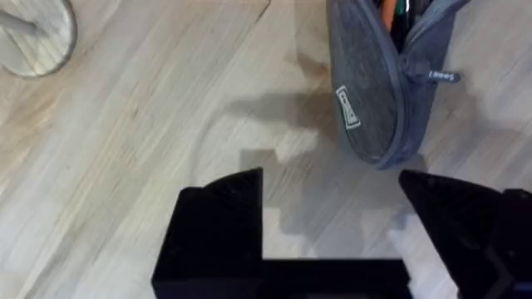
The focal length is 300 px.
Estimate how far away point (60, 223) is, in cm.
34.8
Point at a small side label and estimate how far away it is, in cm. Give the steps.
Pixel: (347, 108)
Edges: (339, 87), (353, 127)
Size in the image = √((353 - 339)² + (127 - 87)²) = 42 px
Real size ≈ 3.9 cm
Distance from the camera = focal length × real size / size in the image = 300 × 3.9 / 42 = 27.9 cm
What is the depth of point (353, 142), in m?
0.278
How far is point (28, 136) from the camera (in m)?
0.349
